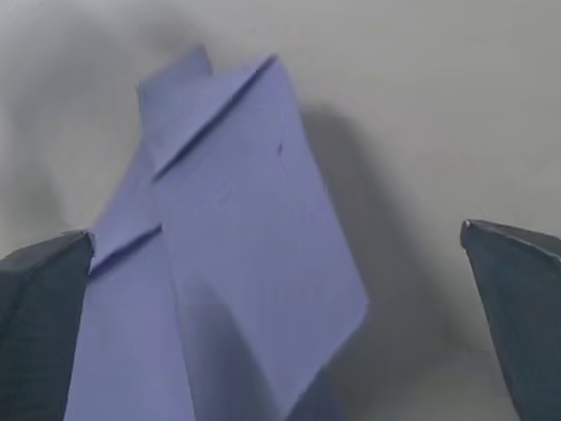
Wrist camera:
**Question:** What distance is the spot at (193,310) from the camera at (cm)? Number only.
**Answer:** 12.2

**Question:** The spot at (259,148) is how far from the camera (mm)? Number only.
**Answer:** 135

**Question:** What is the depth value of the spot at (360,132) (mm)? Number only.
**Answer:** 153

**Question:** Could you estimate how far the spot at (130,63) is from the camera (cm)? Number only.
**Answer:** 24.4

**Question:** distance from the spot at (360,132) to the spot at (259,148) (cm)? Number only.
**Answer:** 3.2

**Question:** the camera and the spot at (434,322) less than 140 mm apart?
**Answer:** yep

